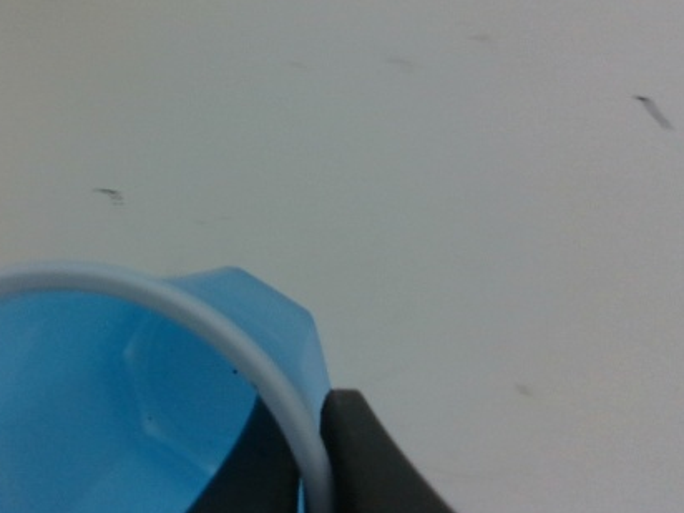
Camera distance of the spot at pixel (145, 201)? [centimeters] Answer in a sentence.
Looking through the camera, the spot at pixel (145, 201) is about 31.1 cm away.
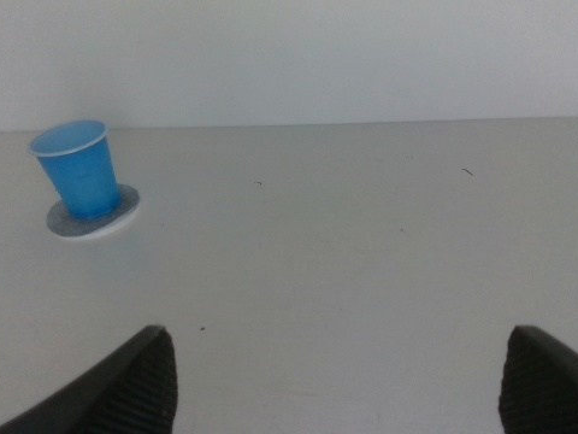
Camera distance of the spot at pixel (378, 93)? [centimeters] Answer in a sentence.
Looking through the camera, the spot at pixel (378, 93) is about 63.5 cm away.
